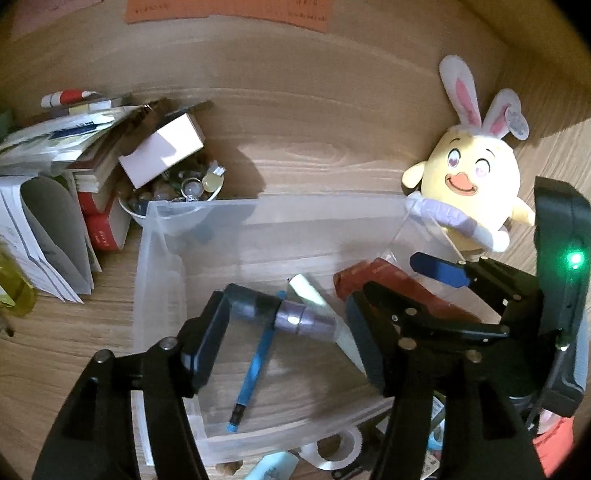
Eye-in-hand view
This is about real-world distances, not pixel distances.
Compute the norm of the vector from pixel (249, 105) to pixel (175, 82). about 8 cm
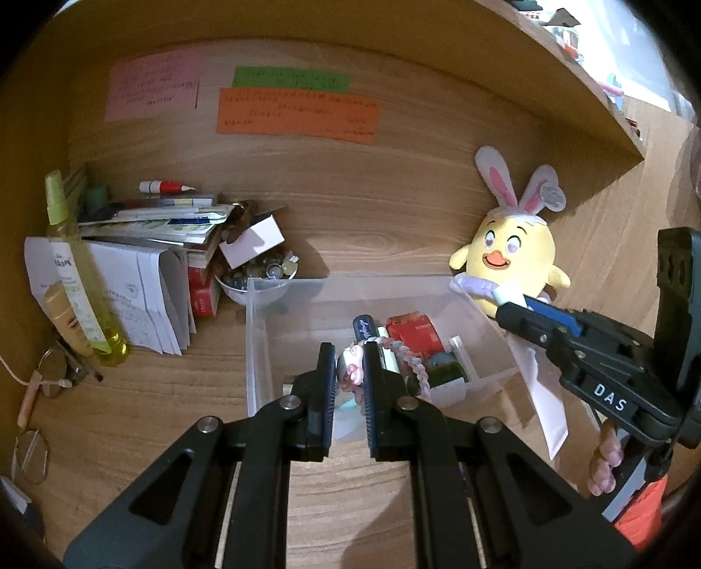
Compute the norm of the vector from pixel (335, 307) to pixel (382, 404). about 24 cm
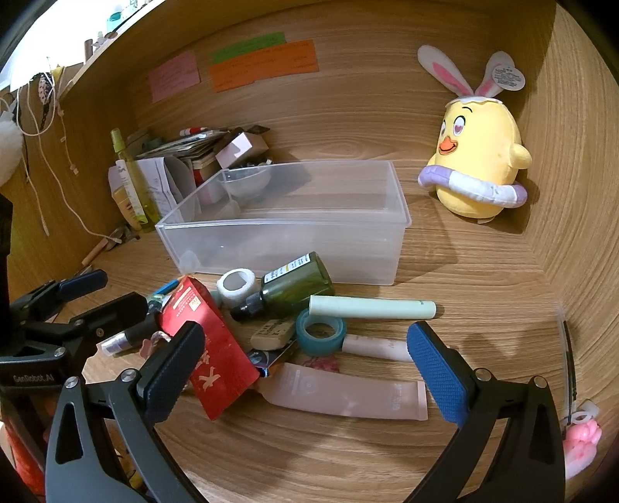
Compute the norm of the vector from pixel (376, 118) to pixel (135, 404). about 44 cm
